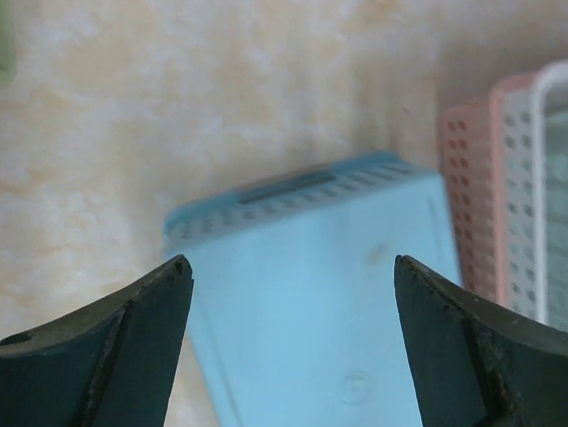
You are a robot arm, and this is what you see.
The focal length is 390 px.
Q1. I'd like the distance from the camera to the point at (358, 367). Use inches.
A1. 10.6 in

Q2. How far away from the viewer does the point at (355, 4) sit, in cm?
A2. 31.4 cm

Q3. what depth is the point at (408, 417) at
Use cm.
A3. 28.5 cm

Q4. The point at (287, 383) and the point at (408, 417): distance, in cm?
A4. 10.0 cm

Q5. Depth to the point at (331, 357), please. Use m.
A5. 0.265 m

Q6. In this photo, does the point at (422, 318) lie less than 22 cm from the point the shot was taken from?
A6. Yes

